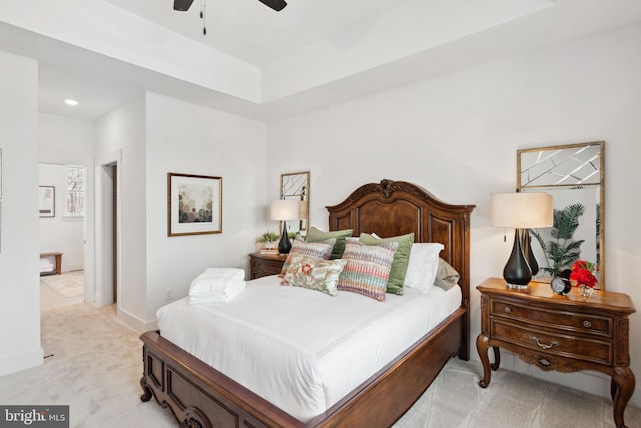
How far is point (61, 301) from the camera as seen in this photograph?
4891 mm

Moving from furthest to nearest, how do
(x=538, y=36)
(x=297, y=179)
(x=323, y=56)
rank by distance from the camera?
(x=297, y=179), (x=323, y=56), (x=538, y=36)

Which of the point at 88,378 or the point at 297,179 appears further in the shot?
the point at 297,179

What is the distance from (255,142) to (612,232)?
3979 millimetres

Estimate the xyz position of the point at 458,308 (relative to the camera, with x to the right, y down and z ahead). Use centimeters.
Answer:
(121, 83, 294)

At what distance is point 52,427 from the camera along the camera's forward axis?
2146mm

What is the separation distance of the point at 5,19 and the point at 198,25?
136 centimetres

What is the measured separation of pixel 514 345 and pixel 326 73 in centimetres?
284

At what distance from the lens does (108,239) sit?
473cm

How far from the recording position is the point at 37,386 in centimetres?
256

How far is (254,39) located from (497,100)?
2.35 m

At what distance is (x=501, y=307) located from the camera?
244 centimetres

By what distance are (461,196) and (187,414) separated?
2.71 m

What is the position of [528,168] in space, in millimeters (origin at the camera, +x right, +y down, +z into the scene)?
(1698, -368, 2727)

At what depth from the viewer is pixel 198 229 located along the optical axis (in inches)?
160

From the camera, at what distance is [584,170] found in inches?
98.5

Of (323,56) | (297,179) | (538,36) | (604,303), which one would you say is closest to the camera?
(604,303)

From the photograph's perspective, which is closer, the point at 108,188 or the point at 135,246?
the point at 135,246

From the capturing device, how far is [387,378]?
72.0 inches

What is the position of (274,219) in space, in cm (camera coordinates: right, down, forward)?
(-57, 6, 418)

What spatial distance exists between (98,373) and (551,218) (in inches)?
147

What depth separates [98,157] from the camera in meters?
4.73

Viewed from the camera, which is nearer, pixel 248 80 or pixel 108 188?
pixel 248 80
